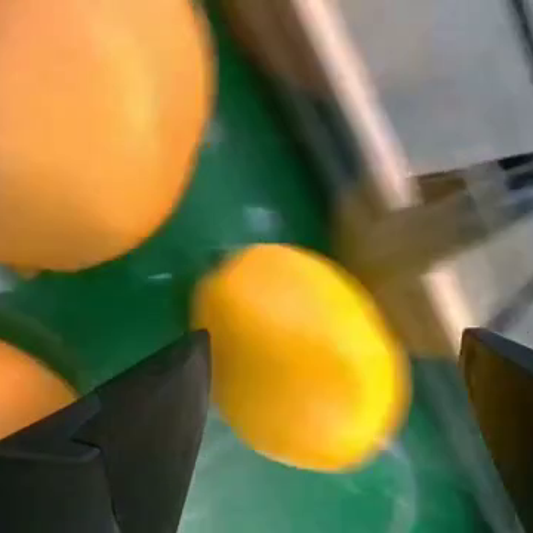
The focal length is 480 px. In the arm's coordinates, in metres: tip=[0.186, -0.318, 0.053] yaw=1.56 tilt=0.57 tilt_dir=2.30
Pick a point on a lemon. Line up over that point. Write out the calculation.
Lemon: pixel (308, 360)
Spot straight below the gripper: (332, 345)
Offset right in the picture ≈ -0.005 m
Offset up in the picture ≈ -0.004 m
Picture right, in the arm's axes = (cos(yaw), sin(yaw)) = (cos(1.56), sin(1.56)) = (0.011, 1.000)
Picture up, in the arm's axes = (-sin(yaw), cos(yaw)) = (-1.000, 0.011)
Move = offset right · picture right + offset up · picture up = -0.005 · (0.011, 1.000) + (-0.004) · (-1.000, 0.011) = (0.004, -0.005) m
Goal = tip + move = (0.186, -0.318) + (0.004, -0.005) = (0.190, -0.323) m
Distance to move = √(0.004² + (-0.005)²) = 0.006 m
Lined up before moving (within 0.02 m)? 0.006 < 0.02, so yes
